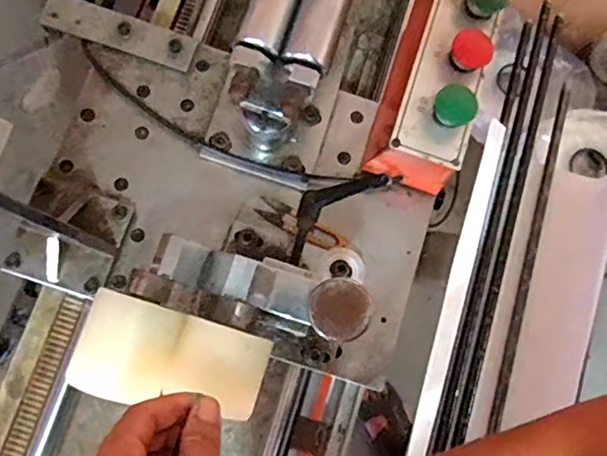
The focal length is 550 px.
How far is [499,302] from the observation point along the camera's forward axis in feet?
1.935

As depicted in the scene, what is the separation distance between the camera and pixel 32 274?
1.787 feet

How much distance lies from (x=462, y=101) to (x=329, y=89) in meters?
0.161

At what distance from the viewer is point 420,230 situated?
0.607 m

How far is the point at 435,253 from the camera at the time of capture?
2.557 feet

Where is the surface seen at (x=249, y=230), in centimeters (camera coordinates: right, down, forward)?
(-5.6, 0.2, 56.7)

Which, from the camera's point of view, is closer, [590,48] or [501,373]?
[501,373]

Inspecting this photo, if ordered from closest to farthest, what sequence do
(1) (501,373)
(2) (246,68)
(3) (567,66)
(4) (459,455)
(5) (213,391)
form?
(4) (459,455) → (5) (213,391) → (2) (246,68) → (1) (501,373) → (3) (567,66)

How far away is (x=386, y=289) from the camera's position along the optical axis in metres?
0.582

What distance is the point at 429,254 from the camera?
0.785 m

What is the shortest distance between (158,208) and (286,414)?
26.2 centimetres

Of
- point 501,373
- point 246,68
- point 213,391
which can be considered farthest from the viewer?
point 501,373

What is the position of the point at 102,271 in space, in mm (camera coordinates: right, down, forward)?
(-203, 44, 557)

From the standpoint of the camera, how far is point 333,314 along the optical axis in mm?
404

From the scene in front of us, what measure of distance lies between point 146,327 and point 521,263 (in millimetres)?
401

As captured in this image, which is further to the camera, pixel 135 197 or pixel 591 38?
pixel 591 38

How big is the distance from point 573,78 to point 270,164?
4.109ft

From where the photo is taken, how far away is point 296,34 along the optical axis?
0.484 meters

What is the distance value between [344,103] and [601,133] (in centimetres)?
97.0

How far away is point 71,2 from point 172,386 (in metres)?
0.440

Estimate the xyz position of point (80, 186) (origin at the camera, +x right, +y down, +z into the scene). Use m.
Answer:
(-0.232, -0.044, 0.575)

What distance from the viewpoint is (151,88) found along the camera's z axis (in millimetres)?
601

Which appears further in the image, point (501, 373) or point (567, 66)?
point (567, 66)
